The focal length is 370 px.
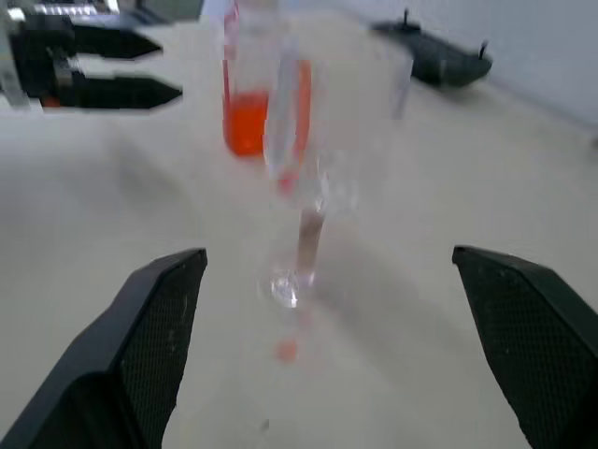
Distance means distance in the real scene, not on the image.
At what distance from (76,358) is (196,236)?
0.236 metres

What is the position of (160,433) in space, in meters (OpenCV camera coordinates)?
(-0.026, 0.040, 0.069)

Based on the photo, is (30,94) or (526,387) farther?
(30,94)

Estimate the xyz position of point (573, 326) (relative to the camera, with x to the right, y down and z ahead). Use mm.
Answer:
(46, 17, 61)

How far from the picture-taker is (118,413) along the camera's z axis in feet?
0.193

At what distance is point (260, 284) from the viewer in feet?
0.869

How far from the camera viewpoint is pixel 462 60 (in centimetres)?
51.3

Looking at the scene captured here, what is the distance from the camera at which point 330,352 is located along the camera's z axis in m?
0.234

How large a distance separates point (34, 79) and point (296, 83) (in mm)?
205

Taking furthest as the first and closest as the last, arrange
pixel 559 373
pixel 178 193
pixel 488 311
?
1. pixel 178 193
2. pixel 488 311
3. pixel 559 373

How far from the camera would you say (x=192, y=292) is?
91 millimetres

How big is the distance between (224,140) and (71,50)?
15.6 cm

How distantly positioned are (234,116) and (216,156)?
44mm

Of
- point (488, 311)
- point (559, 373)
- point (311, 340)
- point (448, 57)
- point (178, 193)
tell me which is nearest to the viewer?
point (559, 373)

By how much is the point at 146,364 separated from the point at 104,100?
26.9 cm

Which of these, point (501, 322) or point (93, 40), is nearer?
point (501, 322)

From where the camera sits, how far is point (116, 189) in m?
0.318

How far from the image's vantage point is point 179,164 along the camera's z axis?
35.5cm

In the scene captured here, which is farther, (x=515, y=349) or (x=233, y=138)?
(x=233, y=138)

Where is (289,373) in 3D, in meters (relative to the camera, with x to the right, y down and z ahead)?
(-0.004, 0.089, 0.221)

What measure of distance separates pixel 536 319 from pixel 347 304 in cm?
19.5

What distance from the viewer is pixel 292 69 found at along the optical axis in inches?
6.85

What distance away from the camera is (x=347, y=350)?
9.28 inches
